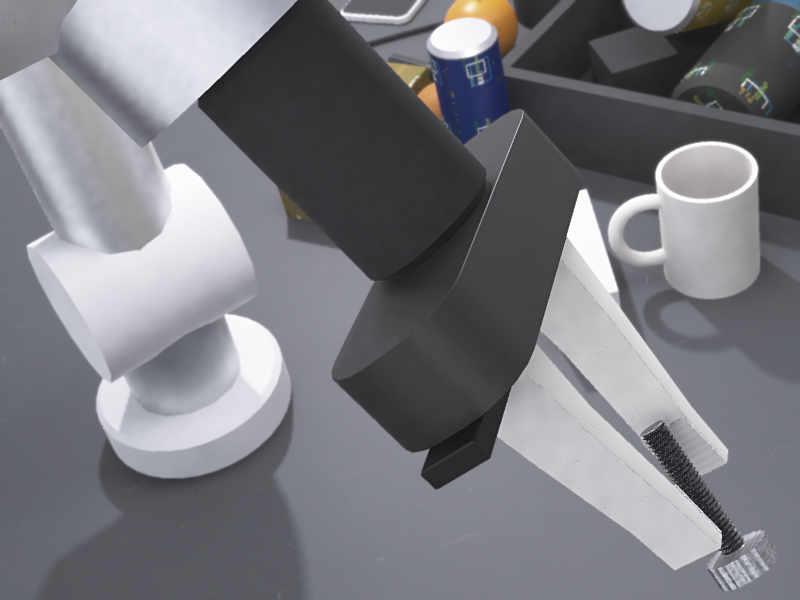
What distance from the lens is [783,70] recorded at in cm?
99.7

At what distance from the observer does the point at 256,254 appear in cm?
106.5

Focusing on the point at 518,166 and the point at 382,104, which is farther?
the point at 518,166

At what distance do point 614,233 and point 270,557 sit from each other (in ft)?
1.037

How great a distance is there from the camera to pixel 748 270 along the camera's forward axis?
0.919 metres

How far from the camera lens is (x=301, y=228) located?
1.079 metres

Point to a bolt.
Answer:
(735, 548)

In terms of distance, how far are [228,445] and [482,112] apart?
319 millimetres

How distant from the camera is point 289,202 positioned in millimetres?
1080

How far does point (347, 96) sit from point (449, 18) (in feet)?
2.913

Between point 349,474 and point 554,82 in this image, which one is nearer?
point 349,474

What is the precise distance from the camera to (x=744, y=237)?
897mm

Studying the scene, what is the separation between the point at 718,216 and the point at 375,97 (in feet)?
1.956

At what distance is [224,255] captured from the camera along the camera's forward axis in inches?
32.73

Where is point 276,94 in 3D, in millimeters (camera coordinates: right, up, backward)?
(-29, 48, -315)

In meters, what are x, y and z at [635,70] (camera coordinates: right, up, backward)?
(0.185, 0.180, -1.056)

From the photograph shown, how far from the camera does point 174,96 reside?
301 mm

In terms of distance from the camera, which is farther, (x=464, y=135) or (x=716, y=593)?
(x=464, y=135)
